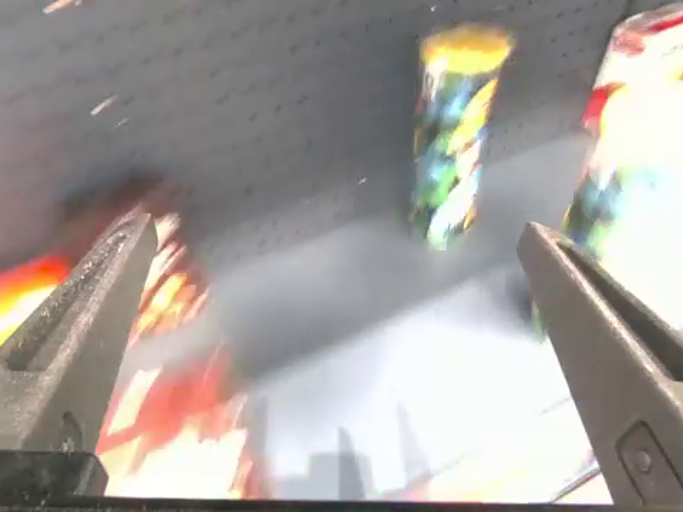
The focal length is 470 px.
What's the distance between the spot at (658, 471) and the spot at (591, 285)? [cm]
Close to 3.6 cm.
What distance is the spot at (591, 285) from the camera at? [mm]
Looks like 100 mm.
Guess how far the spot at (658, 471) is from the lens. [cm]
The spot at (658, 471) sits about 7.7 cm away.
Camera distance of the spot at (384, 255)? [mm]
The depth is 511 mm.
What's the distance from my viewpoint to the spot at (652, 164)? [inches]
11.1 in from the camera.
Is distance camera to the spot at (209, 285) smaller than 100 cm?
yes
